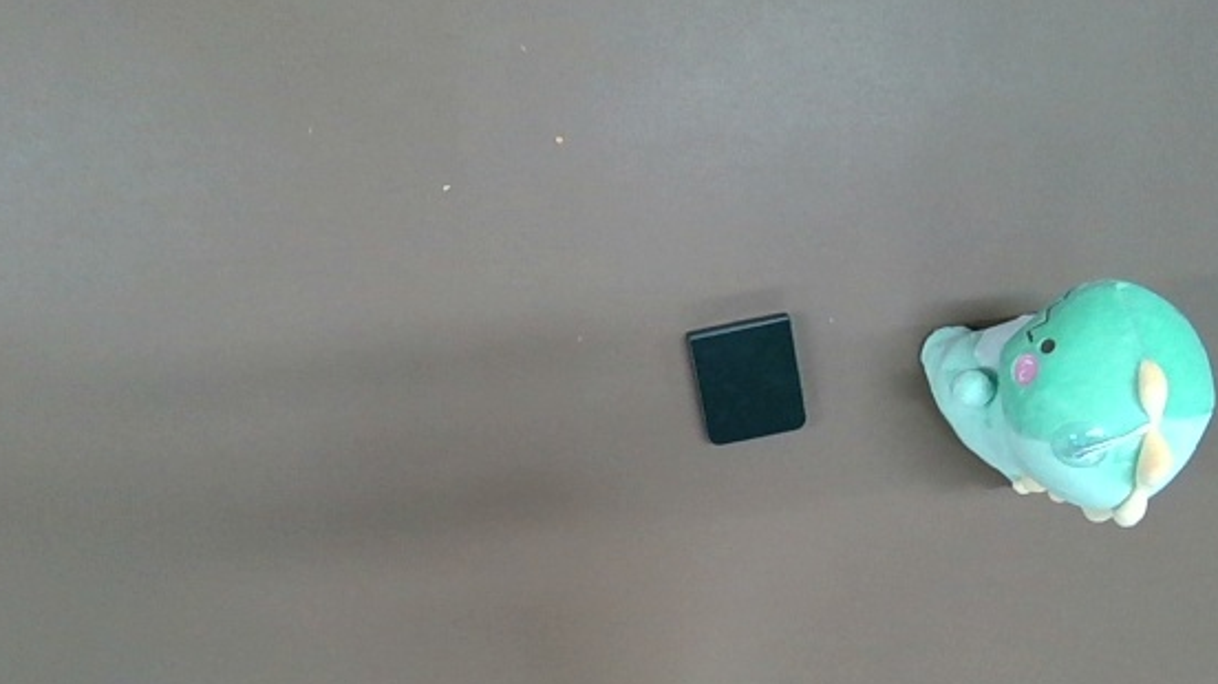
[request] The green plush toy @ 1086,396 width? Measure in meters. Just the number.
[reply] 0.149
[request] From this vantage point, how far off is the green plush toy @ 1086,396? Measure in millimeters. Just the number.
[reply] 436
